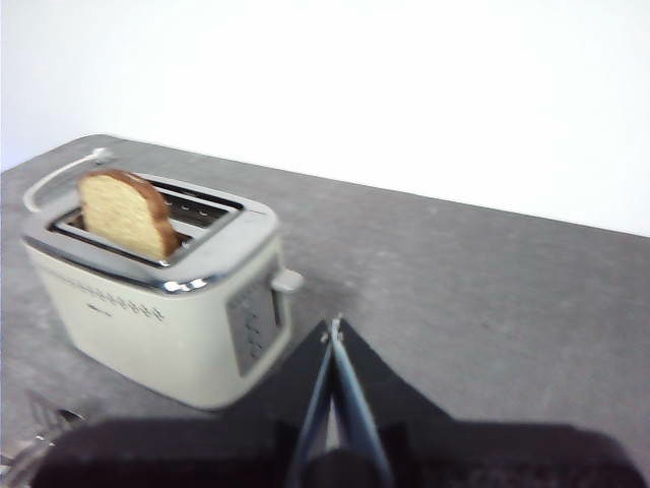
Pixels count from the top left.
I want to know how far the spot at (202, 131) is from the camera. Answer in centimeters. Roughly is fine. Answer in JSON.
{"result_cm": 98}
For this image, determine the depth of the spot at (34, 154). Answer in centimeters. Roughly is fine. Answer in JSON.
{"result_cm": 107}
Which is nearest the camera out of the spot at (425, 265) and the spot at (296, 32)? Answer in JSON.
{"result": "spot at (425, 265)"}
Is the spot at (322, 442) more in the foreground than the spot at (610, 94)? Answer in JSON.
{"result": true}
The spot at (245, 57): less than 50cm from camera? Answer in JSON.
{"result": false}
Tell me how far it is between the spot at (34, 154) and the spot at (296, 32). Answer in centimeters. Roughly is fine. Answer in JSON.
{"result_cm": 71}
